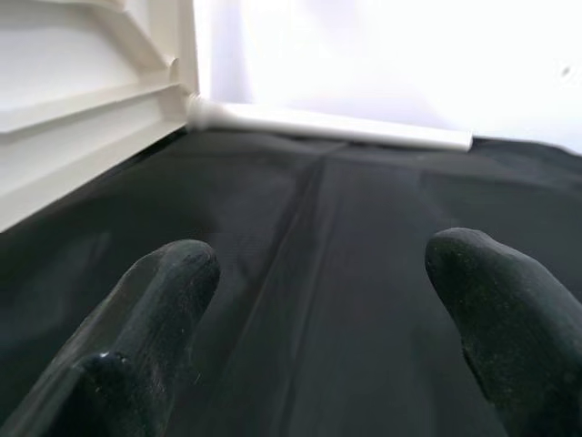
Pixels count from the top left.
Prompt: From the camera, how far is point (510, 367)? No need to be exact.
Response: Point (510, 367) sits 0.07 metres from the camera.

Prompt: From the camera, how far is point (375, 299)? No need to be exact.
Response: Point (375, 299) sits 0.17 metres from the camera.

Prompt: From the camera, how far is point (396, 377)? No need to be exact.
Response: Point (396, 377) sits 0.13 metres from the camera.

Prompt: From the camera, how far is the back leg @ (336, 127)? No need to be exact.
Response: The back leg @ (336, 127) sits 0.54 metres from the camera.

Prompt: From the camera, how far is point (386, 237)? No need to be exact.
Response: Point (386, 237) sits 0.23 metres from the camera.

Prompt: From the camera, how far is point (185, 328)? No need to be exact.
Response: Point (185, 328) sits 0.08 metres from the camera.

